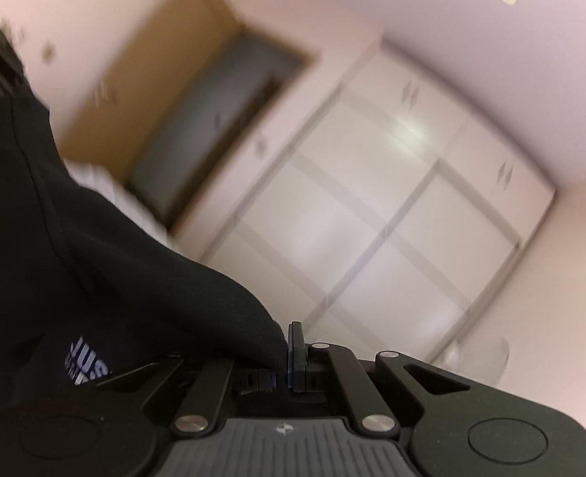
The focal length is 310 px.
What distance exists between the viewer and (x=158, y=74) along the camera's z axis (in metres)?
2.361

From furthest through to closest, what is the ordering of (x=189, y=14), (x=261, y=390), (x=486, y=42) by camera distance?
1. (x=189, y=14)
2. (x=486, y=42)
3. (x=261, y=390)

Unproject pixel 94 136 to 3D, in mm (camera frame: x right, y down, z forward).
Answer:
(-1708, -921, 2241)

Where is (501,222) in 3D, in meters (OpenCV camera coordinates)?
(1.727, -0.159, 2.184)

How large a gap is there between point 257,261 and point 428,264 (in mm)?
1366

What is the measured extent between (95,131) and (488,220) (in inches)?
132.92

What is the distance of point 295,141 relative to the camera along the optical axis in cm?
250.1

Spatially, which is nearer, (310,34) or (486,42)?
(486,42)

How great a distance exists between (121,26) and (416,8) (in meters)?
2.190

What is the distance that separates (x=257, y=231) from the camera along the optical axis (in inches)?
99.79

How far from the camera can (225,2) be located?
2280 mm

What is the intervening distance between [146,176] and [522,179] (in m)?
3.546

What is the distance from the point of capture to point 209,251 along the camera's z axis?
260.1cm

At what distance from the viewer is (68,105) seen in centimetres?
180.8

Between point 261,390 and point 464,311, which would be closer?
point 261,390

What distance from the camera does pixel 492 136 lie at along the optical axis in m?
2.200

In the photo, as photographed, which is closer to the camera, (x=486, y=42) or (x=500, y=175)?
(x=486, y=42)

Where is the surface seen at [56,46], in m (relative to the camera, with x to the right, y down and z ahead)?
(-1.576, -1.352, 1.370)

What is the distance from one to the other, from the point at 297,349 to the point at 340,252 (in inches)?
92.43

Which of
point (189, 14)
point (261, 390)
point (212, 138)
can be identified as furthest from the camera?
point (212, 138)

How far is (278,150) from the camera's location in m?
2.505

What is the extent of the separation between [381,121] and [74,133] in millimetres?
2538

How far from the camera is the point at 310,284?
2450 mm
